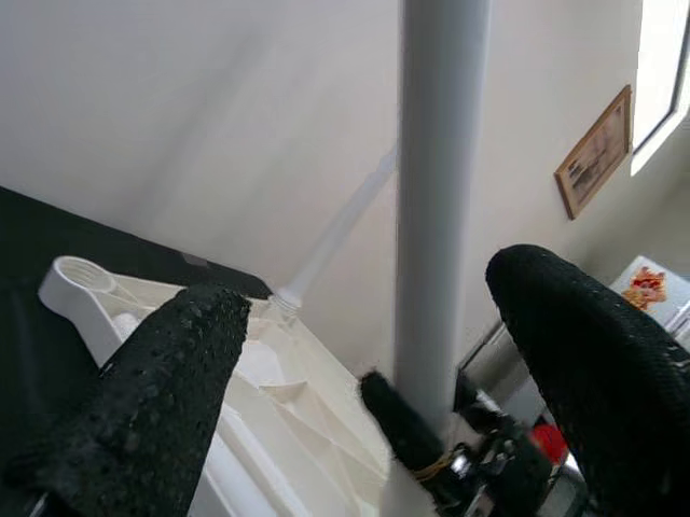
Is the distance from the camera to pixel (575, 315) smaller than the distance from the camera to pixel (219, 130)?

Yes

Determine the distance from pixel (248, 189) to pixel (575, 315). Tell me briefly.

Roughly 27.9 in in a straight line.

Is pixel (157, 345) further back in the scene than pixel (329, 129)?

No

